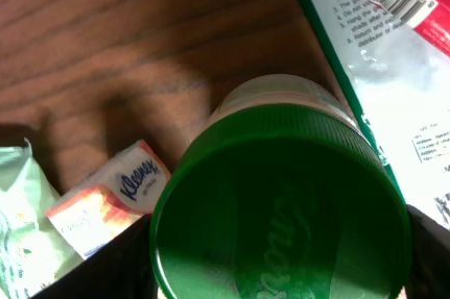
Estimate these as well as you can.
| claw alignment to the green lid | 0.1 inches to the right, 0.6 inches up |
